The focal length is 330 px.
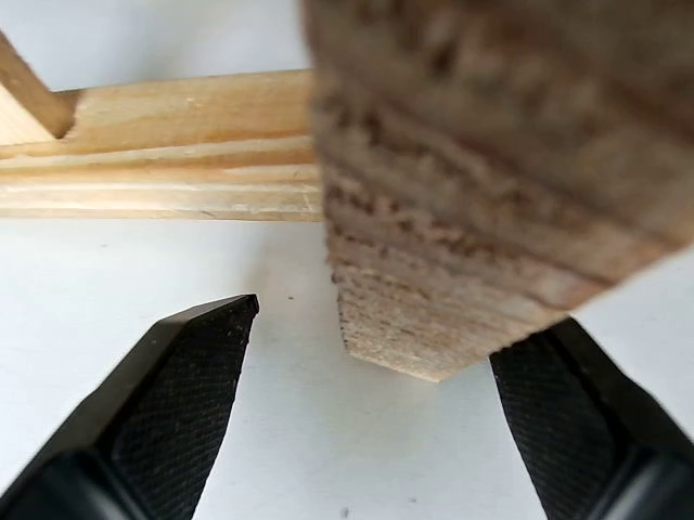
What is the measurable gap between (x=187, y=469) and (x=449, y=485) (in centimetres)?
6.4

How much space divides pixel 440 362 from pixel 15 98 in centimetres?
14.8

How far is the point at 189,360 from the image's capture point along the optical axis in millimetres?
66

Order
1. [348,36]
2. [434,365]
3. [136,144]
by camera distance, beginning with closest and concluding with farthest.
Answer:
[348,36] < [434,365] < [136,144]

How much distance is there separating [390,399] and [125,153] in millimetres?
113

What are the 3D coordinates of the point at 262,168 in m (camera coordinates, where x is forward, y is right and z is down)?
(0.096, -0.027, -0.033)

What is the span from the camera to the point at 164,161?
0.10 metres

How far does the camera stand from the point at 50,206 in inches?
4.71

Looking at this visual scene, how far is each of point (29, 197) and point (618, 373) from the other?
0.18m

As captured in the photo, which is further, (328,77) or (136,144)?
(136,144)

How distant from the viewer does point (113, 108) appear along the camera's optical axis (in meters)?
0.11

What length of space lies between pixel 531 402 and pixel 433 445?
0.03 m

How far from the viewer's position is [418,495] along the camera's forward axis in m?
0.09

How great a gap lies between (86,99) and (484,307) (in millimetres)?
151

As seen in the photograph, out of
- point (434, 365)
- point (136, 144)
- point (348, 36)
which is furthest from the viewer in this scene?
point (136, 144)

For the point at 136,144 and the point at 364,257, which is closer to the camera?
the point at 364,257

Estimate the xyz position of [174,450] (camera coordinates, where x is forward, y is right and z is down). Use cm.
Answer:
(6.1, -3.4, 3.1)

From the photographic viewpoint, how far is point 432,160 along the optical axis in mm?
37

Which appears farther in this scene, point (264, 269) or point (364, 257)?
point (264, 269)

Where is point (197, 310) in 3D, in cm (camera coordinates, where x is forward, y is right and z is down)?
(7.8, -3.8, 0.7)

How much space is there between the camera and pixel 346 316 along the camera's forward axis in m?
0.07

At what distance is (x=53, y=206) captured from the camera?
119mm

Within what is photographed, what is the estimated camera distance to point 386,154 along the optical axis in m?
0.04
